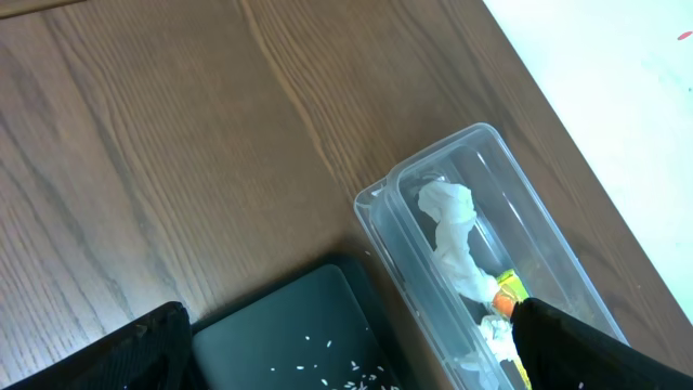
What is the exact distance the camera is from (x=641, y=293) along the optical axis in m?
0.478

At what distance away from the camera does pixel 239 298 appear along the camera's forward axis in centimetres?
34.3

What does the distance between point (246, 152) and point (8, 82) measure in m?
0.230

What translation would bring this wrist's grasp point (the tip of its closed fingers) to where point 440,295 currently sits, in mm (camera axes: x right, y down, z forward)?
(87, 60, 236)

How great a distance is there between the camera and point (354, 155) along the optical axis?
1.359ft

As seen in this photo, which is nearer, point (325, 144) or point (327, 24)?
point (325, 144)

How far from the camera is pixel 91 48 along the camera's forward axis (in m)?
0.365

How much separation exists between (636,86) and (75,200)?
0.626 meters

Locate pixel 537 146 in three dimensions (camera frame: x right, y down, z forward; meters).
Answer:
(0.266, -0.069, 0.494)

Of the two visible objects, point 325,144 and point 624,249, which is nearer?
point 325,144

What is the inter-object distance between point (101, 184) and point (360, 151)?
0.879 feet

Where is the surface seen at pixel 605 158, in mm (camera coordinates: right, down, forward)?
(359, -52, 487)

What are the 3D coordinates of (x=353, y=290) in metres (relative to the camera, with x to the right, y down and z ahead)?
(0.005, 0.100, 0.371)

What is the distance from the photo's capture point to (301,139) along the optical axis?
40.2 cm

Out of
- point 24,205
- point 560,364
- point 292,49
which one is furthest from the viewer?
point 292,49

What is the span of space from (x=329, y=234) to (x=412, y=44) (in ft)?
0.942

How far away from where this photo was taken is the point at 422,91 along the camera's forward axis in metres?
0.464

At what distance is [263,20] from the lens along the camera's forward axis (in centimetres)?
42.8

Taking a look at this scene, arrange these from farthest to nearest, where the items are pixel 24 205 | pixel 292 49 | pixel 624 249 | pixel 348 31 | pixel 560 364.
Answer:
1. pixel 624 249
2. pixel 348 31
3. pixel 292 49
4. pixel 24 205
5. pixel 560 364

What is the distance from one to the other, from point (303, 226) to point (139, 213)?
0.525 ft

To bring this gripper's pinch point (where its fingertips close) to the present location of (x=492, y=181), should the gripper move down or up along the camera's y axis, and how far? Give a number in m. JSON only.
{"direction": "up", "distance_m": 0.049}

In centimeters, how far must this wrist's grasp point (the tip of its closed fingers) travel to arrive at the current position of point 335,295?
27.8

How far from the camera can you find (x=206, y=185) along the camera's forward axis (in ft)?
1.184

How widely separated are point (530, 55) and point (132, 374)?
594mm

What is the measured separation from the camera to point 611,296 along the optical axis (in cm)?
46.3

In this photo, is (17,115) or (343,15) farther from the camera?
(343,15)

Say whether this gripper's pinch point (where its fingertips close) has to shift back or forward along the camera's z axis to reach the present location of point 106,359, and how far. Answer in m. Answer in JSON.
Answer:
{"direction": "back", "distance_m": 0.027}
